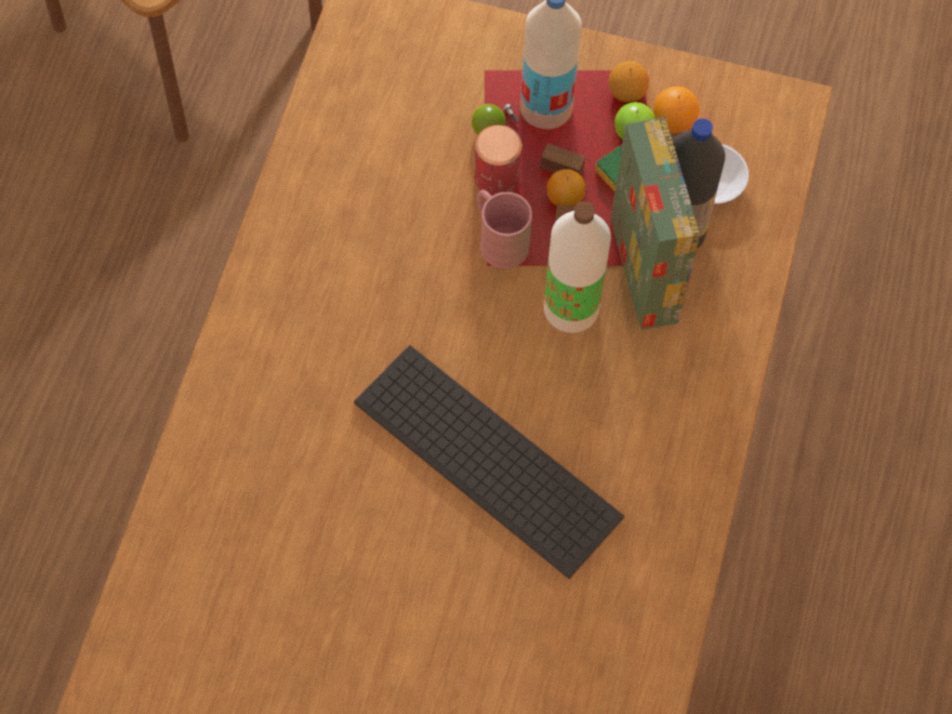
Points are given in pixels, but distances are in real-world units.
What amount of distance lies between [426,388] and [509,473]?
0.191 meters

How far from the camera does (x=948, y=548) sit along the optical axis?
359.7cm

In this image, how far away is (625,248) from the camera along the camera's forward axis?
3.082 meters

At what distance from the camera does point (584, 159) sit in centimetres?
316.8

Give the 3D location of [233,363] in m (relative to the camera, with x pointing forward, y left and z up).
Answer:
(3.041, 0.379, -0.009)

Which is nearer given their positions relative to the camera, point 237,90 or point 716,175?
point 716,175

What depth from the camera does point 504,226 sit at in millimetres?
3145

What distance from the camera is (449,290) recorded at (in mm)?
3102

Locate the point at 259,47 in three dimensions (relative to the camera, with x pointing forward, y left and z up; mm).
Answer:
(4050, 450, 644)

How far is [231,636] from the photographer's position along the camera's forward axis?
2850mm

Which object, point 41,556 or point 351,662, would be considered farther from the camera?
point 41,556

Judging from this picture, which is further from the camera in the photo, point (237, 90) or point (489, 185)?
point (237, 90)

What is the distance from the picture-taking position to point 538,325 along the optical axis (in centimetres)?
307.8

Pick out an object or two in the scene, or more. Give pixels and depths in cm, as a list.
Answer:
- block [561,160]: 316.5 cm
- bottle [576,269]: 288.3 cm

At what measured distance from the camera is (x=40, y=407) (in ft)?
12.102

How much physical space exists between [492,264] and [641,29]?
115.5 centimetres

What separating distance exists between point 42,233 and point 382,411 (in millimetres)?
1163

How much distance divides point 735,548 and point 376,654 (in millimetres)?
978
